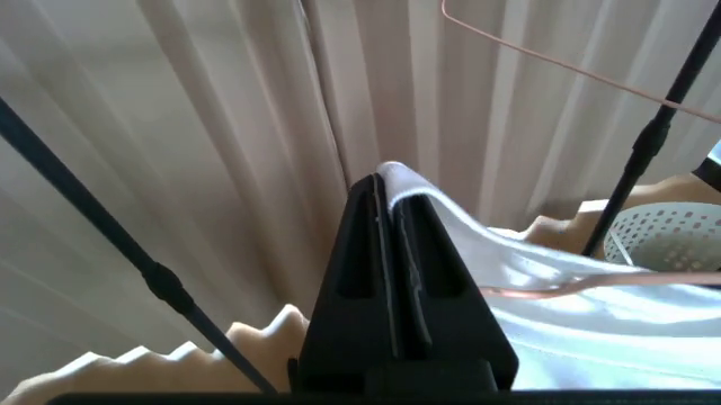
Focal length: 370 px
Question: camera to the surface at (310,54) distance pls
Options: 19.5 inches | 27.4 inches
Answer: 27.4 inches

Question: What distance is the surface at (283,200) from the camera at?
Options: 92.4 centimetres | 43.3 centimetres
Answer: 92.4 centimetres

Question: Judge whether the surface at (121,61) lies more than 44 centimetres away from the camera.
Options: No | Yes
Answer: Yes

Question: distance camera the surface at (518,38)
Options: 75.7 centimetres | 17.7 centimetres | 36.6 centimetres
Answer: 75.7 centimetres

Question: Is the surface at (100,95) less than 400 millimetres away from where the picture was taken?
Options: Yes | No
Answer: No

